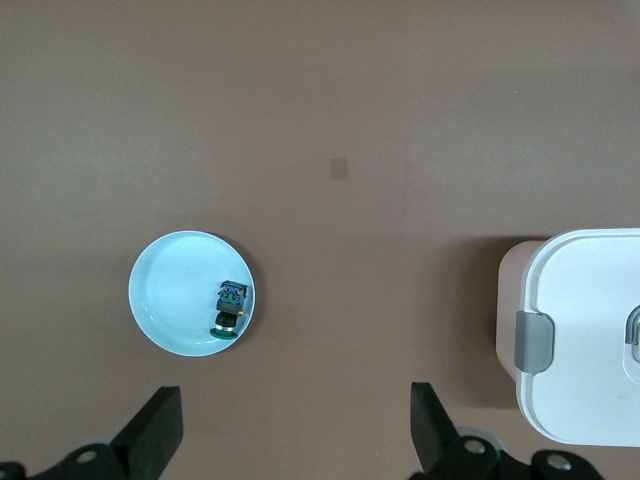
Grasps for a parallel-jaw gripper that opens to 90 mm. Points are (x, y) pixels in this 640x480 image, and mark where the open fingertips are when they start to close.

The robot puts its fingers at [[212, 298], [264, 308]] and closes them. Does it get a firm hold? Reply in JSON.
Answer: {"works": true}

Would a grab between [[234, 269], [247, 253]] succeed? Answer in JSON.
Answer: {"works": true}

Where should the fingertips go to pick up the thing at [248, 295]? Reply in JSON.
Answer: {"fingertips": [[210, 320], [230, 352]]}

